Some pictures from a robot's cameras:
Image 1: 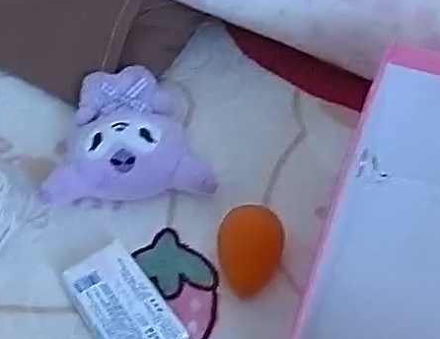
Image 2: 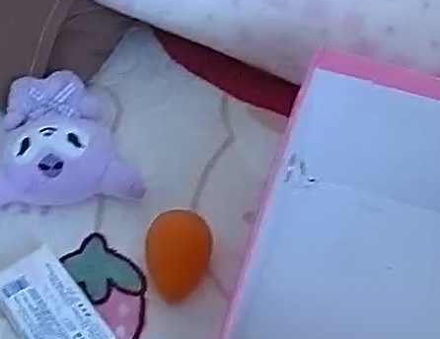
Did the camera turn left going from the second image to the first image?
yes
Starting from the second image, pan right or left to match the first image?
left
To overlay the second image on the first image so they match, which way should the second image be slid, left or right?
right
